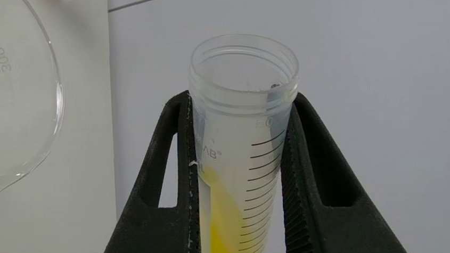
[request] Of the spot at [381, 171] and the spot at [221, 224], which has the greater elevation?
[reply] the spot at [381, 171]
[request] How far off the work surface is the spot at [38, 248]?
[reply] 0.000 m
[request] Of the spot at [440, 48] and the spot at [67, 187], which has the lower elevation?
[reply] the spot at [67, 187]
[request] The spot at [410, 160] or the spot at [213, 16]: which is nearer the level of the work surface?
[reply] the spot at [213, 16]
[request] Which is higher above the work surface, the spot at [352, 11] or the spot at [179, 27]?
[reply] the spot at [352, 11]
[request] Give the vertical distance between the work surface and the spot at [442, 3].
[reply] 0.367 m
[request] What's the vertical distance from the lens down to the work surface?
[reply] 0.194 m
